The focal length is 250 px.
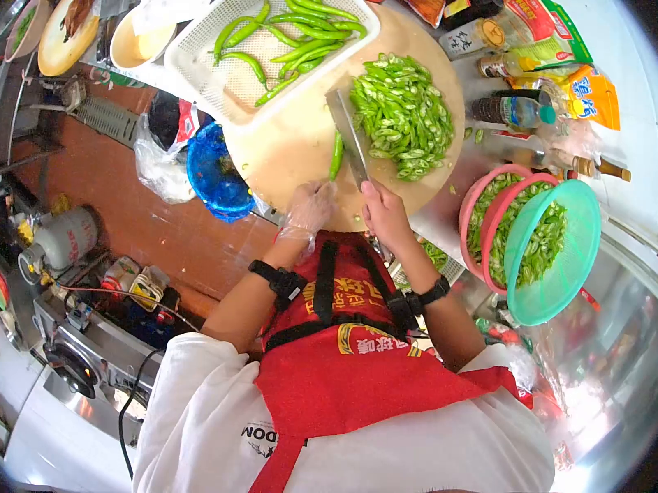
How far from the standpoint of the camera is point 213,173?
94.7cm

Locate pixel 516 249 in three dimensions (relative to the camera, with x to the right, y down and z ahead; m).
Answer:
(0.291, 0.007, 0.313)

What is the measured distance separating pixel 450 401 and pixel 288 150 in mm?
449

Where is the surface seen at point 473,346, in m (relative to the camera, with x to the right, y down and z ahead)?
(0.222, 0.153, 0.321)

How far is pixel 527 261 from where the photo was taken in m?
0.383

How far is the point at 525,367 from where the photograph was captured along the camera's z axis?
0.567 m

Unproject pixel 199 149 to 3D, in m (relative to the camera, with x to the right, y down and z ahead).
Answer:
(-0.525, -0.399, 0.885)

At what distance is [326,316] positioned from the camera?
15.27 inches

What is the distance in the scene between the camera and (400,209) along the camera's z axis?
379 mm

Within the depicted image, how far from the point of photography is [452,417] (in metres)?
0.190

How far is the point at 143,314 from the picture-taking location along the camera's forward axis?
4.015ft

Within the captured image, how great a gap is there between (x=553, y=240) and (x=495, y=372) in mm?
335

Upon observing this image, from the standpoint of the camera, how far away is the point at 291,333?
390mm

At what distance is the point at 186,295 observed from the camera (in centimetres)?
149.5

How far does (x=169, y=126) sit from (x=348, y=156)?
2.854 feet

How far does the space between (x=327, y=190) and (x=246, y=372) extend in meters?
0.307

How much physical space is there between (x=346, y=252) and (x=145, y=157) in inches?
41.26
